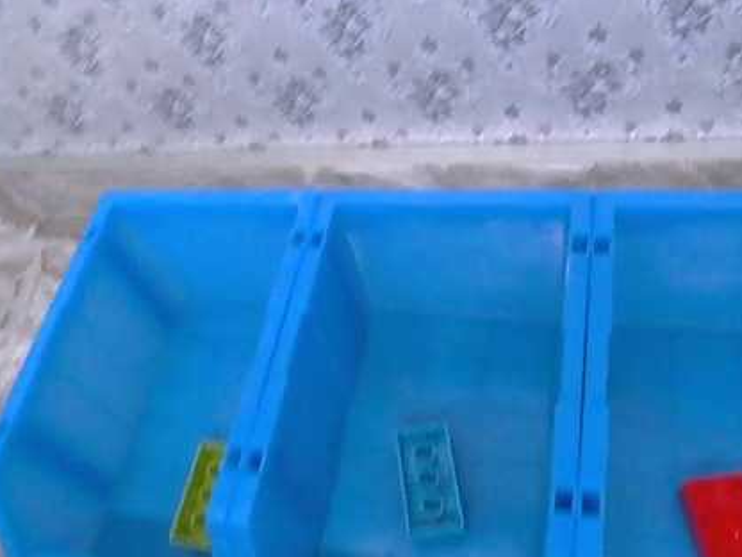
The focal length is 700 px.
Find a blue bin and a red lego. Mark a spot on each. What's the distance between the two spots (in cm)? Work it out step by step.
Blue bin: at (436, 313), depth ≈ 47.3 cm
Red lego: at (741, 554), depth ≈ 34.4 cm
Gap across the image ≈ 18.4 cm
Depth gap = 47.3 - 34.4 = 12.9 cm
Straight-line distance = √(gap across the image² + depth gap²) = √(18.4² + 12.9²) = 22.5 cm
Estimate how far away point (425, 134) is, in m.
0.577
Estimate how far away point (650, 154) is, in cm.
52.3
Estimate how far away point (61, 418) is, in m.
0.418
